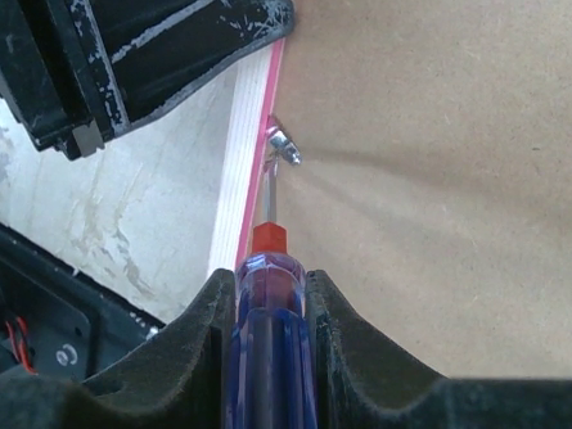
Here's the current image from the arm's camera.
State how much farther from the camera the spot at pixel column 26, row 351 is than the spot at pixel column 207, row 63.
=> The spot at pixel column 26, row 351 sits 185 millimeters further back.
So is the spot at pixel column 566, row 179 further from the camera than 110 millimeters, would you say? Write 1 for yes and 0 for no.
=> 1
Which is the more distant of the spot at pixel column 59, row 247 and the spot at pixel column 369, row 267?
=> The more distant is the spot at pixel column 59, row 247.
How far is the spot at pixel column 130, row 102 from where the picture was taken?
=> Approximately 166 millimeters.
In this picture, how far from the camera is the spot at pixel column 76, row 257?
=> Its depth is about 334 millimeters.
How far off is the spot at pixel column 369, row 267 from the spot at pixel column 130, row 102?
=> Somewhere around 112 millimeters.
